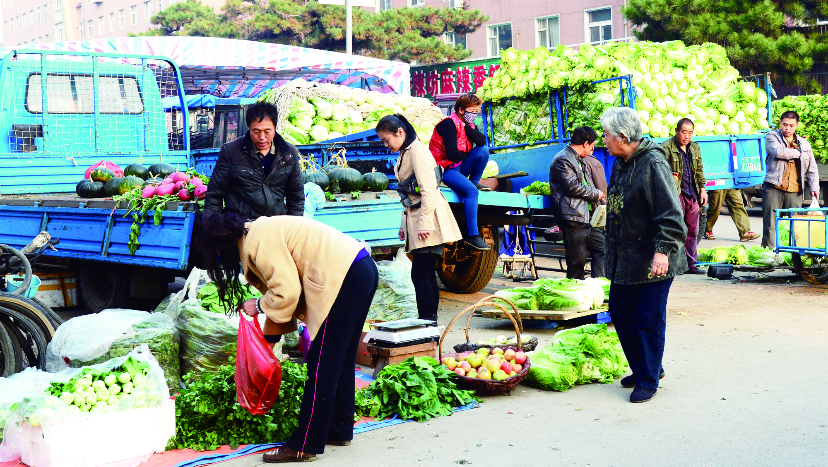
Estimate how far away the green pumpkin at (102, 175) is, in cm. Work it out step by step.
Opposite edges: (90, 171), (114, 176)
Actual span ≈ 25.7 cm
Span in pixels = sqrt((114 - 90)^2 + (176 - 171)^2) = 25 px
Focal length ≈ 770 px
Depth = focal length * actual span / span in pixels = 770 * 25.7 / 25 = 791.6 cm
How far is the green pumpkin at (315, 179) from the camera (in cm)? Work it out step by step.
Opposite edges: (303, 174), (329, 183)
Actual span ≈ 25.4 cm
Span in pixels = sqrt((329 - 303)^2 + (183 - 174)^2) = 28 px
Depth = focal length * actual span / span in pixels = 770 * 25.4 / 28 = 698.5 cm
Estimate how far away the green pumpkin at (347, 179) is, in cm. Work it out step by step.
Opposite edges: (328, 177), (362, 177)
Actual span ≈ 32.0 cm
Span in pixels = 362 - 328 = 34 px
Depth = focal length * actual span / span in pixels = 770 * 32.0 / 34 = 724.7 cm
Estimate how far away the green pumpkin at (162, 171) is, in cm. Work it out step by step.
Opposite edges: (148, 168), (176, 171)
Actual span ≈ 29.8 cm
Span in pixels = sqrt((176 - 148)^2 + (171 - 168)^2) = 28 px
Depth = focal length * actual span / span in pixels = 770 * 29.8 / 28 = 819.5 cm
